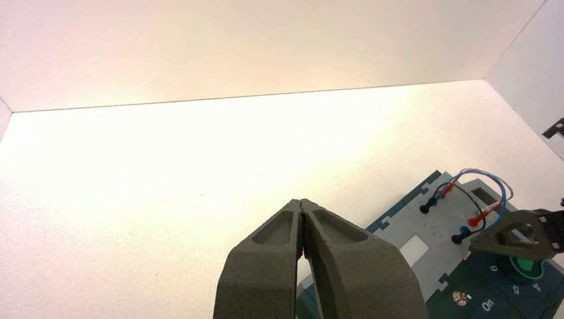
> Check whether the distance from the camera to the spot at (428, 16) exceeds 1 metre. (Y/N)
N
